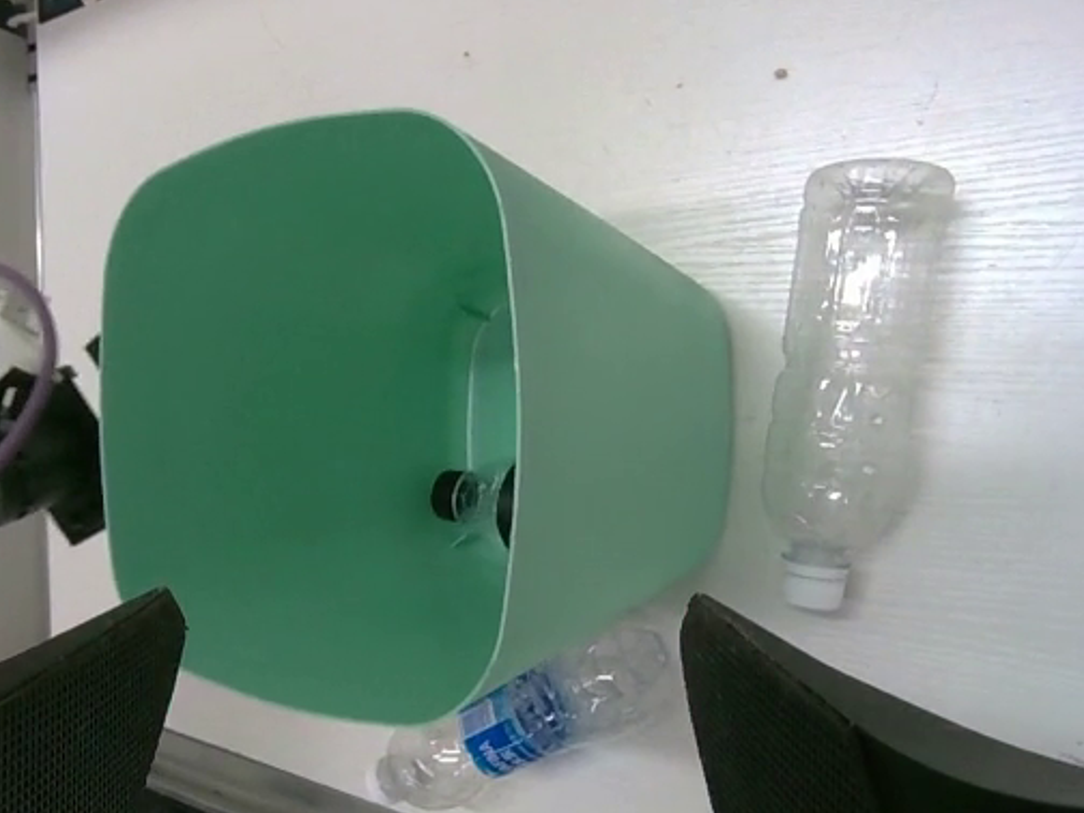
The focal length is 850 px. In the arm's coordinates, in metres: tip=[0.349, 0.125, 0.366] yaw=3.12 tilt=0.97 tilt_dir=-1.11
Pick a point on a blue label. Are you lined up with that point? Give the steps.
Blue label: pixel (515, 725)
Where the gripper would land if it went straight down: (815, 509)
Error right in the picture: about -0.158 m
Error up in the picture: about -0.131 m
Picture right, in the arm's axes = (cos(yaw), sin(yaw)) = (cos(3.12), sin(3.12)) = (-1.000, 0.022)
Picture up, in the arm's axes = (-sin(yaw), cos(yaw)) = (-0.022, -1.000)
Move = error right * picture right + error up * picture up = -0.158 * (-1.000, 0.022) + (-0.131) * (-0.022, -1.000) = (0.161, 0.128) m
New position = tip + move = (0.349, 0.125) + (0.161, 0.128) = (0.510, 0.253) m
Length of the move = sqrt(0.161^2 + 0.128^2) = 0.206 m
Lined up (within 0.02 m)? 0.206 >= 0.02, so no
